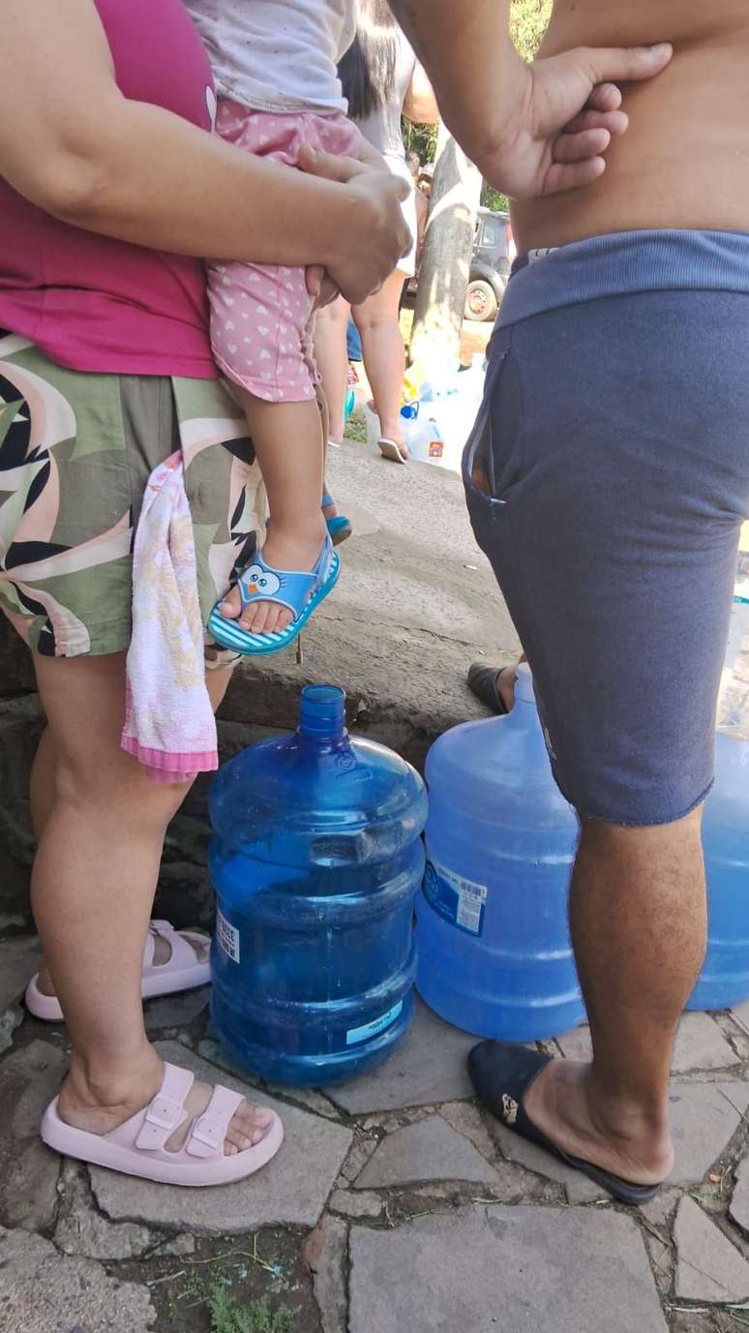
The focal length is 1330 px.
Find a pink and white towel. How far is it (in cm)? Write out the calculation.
Location: (166, 639)
Endpoints: (162, 463), (172, 780)
Size in the image = √((172 - 162)² + (780 - 463)²) = 317 px
Actual size ≈ 27.9 cm
Depth = focal length · actual size / size in the image = 1330 · 27.9 / 317 = 117.1 cm
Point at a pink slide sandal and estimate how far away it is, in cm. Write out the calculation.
Location: (160, 1128)
Endpoints: (41, 1134), (283, 1138)
Size in the image = √((283 - 41)² + (1138 - 1134)²) = 242 px
Actual size ≈ 25.0 cm
Depth = focal length · actual size / size in the image = 1330 · 25.0 / 242 = 137.4 cm
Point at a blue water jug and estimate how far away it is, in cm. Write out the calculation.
Location: (314, 897)
Endpoints: (301, 1085), (325, 685)
Size in the image = √((325 - 301)² + (1085 - 685)²) = 401 px
Actual size ≈ 47.8 cm
Depth = focal length · actual size / size in the image = 1330 · 47.8 / 401 = 158.5 cm
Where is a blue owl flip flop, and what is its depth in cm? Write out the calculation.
Location: (280, 593)
Endpoints: (218, 643), (338, 558)
Size in the image = √((338 - 218)² + (643 - 558)²) = 147 px
Actual size ≈ 13.8 cm
Depth = focal length · actual size / size in the image = 1330 · 13.8 / 147 = 124.9 cm
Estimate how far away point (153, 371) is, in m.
1.151
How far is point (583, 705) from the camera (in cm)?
123.1
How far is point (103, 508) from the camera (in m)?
1.160
